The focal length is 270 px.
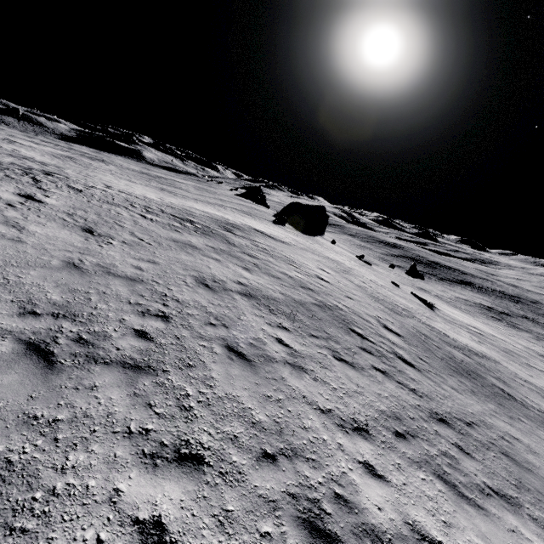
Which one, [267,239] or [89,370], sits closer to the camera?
[89,370]

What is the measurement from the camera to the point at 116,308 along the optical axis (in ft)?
23.6

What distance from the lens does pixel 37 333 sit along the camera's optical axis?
5.56 metres

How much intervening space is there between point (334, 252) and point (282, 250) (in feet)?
67.2

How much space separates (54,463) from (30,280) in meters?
5.41

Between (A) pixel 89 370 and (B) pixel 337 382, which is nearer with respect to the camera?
(A) pixel 89 370

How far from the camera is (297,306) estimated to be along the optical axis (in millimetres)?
12172

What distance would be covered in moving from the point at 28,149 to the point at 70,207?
47629 mm

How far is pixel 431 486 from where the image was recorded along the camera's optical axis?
231 inches

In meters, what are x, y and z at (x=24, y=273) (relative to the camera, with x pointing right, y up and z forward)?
(-6.64, -0.03, 7.29)

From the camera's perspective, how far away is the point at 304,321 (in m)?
11.1

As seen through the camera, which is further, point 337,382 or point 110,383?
point 337,382

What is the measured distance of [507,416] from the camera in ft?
37.4

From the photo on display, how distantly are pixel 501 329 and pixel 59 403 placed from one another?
195 feet

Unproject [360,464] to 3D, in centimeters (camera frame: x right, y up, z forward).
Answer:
(179, -387, 547)

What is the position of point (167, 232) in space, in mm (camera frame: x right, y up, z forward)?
(-6169, 2323, 15984)

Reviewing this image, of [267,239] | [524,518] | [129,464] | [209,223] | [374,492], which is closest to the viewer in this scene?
[129,464]

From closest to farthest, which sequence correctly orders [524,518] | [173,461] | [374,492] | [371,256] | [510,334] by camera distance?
[173,461] → [374,492] → [524,518] → [510,334] → [371,256]

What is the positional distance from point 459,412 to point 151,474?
10.5 m

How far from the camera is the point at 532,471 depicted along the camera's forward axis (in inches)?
328

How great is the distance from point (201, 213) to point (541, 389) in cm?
2900

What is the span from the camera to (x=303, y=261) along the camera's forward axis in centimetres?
2175

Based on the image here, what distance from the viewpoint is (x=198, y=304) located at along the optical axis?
8953 mm
